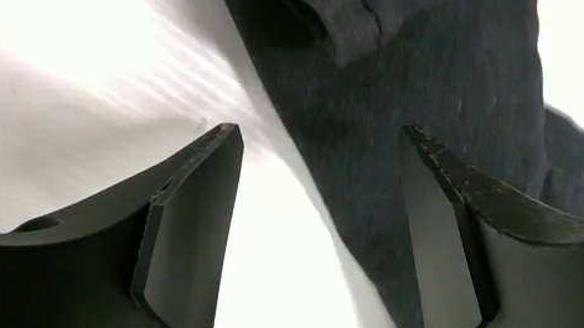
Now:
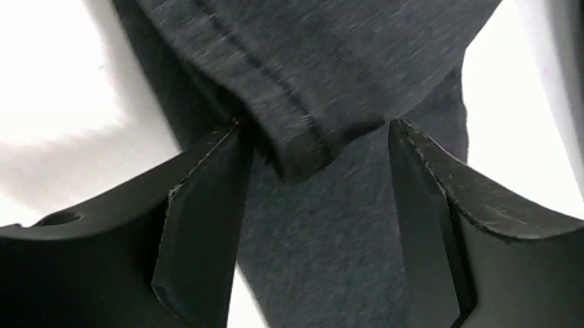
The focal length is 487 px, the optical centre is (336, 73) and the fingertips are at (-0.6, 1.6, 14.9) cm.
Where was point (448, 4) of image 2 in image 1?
out of view
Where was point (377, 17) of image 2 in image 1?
out of view
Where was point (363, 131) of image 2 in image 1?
[420, 3]
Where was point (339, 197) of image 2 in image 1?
[396, 71]
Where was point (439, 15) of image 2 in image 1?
out of view
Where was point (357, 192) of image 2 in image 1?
[416, 66]
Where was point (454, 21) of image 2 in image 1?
out of view
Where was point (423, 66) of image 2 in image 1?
out of view
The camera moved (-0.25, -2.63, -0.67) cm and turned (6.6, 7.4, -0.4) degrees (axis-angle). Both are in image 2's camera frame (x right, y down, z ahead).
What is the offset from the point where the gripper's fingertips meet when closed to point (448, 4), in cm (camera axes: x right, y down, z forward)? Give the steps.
In image 1: out of view, so can't triangulate
Depth by eye ~ 17.3 cm
Right of the camera = (x - centre x) * depth / focal length = (448 - 336) * 17.3 / 487 = 4.0 cm
Down from the camera = (y - centre y) * depth / focal length = (4 - 73) * 17.3 / 487 = -2.5 cm
Offset = (right, down, depth) - fingertips = (4.0, -2.5, 17.3) - (-0.6, 1.6, 14.9) = (4.6, -4.1, 2.4) cm
Between the fingers? no
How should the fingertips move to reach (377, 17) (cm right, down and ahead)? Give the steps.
In image 1: out of view, so can't triangulate
Depth by eye ~ 15.6 cm
Right of the camera = (x - centre x) * depth / focal length = (377 - 336) * 15.6 / 487 = 1.3 cm
Down from the camera = (y - centre y) * depth / focal length = (17 - 73) * 15.6 / 487 = -1.8 cm
Offset = (right, down, depth) - fingertips = (1.3, -1.8, 15.6) - (-0.6, 1.6, 14.9) = (1.9, -3.4, 0.7) cm
Between the fingers? no
